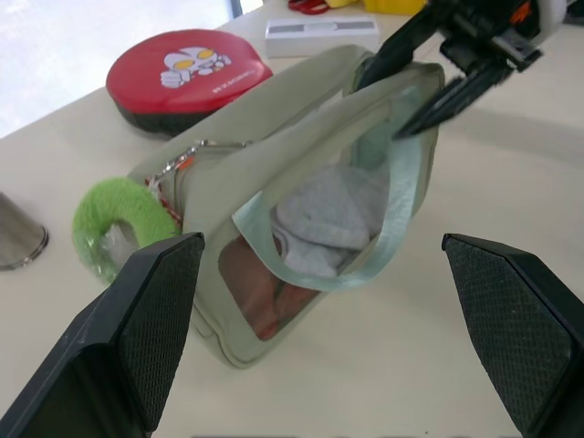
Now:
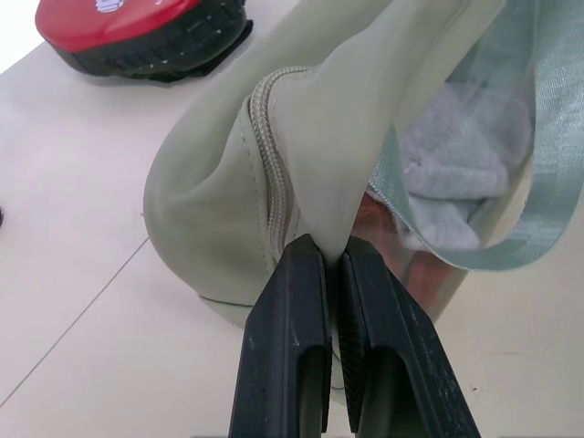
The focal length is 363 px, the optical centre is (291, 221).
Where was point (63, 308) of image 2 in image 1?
hidden
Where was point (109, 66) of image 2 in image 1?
[162, 128]
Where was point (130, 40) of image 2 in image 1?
[186, 114]
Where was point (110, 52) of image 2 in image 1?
[166, 119]
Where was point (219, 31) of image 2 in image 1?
hidden
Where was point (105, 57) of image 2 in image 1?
[160, 122]
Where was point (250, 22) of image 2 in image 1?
hidden
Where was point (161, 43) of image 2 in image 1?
hidden
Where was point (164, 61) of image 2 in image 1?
hidden
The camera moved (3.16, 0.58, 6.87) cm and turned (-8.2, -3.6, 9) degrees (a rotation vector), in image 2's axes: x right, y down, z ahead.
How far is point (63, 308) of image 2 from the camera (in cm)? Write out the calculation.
In image 1: hidden, so can't triangulate
Estimated depth: about 26.7 cm
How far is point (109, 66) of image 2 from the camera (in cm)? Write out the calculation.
In image 1: (162, 128)
Lens distortion: small
Corrected for the turn = (162, 128) rotated by (8.2, 3.6, -9) degrees = (165, 94)
Parallax in x = 165 - 109 = 56 px
Pixels from centre = 165 - 291 = -126 px
Depth = (focal length * move right - pixels from centre * move ahead) / parallax = (363 * 3.16 - (-126) * 6.87) / 56 = (1147.08 - (-865.62)) / 56 = 2012.7 / 56 = 35.9 cm
